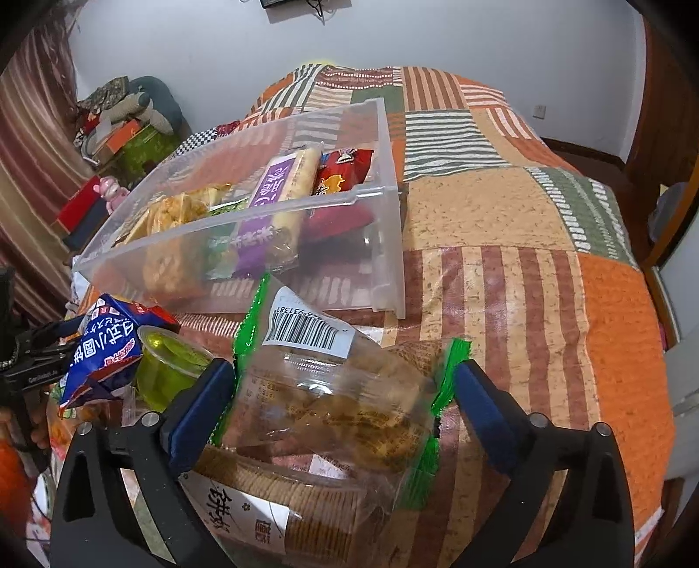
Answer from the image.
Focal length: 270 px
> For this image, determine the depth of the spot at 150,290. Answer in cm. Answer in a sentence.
Looking through the camera, the spot at 150,290 is about 15.2 centimetres away.
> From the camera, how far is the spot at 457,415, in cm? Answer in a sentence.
Looking through the camera, the spot at 457,415 is about 10.2 centimetres away.
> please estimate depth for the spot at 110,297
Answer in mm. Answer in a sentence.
The spot at 110,297 has a depth from the camera of 132 millimetres.
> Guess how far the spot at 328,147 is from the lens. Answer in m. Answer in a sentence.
From the lens, the spot at 328,147 is about 0.213 metres away.
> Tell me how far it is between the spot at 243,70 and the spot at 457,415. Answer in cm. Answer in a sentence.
distance from the spot at 243,70 to the spot at 457,415 is roughly 167.5 centimetres
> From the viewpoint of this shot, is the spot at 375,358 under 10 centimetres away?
yes
